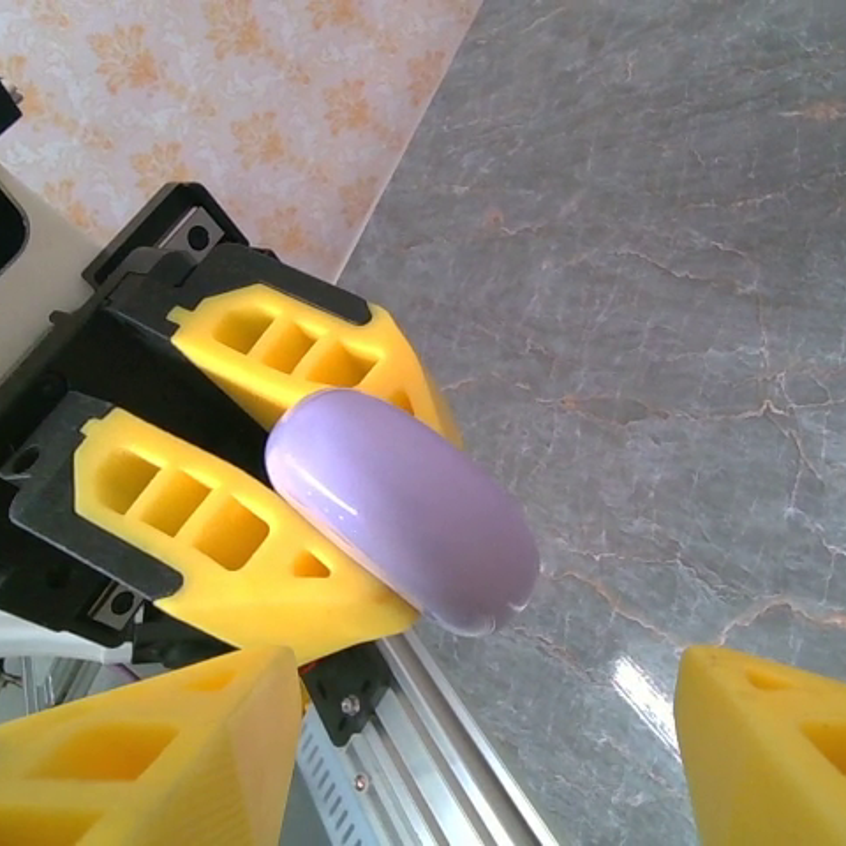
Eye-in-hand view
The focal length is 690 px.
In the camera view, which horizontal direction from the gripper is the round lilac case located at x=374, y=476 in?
Left.

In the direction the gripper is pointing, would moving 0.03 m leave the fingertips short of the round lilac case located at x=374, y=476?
No.

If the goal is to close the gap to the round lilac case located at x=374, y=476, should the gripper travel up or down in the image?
Up.

